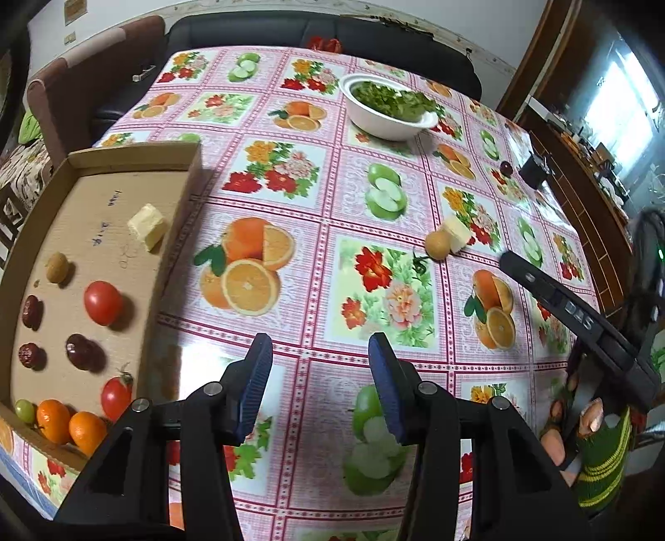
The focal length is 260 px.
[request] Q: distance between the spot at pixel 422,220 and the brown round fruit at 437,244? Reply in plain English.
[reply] Taking depth into account, the spot at pixel 422,220 and the brown round fruit at 437,244 are 1.8 in apart.
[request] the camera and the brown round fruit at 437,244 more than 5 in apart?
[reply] Yes
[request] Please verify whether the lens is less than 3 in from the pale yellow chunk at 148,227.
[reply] No
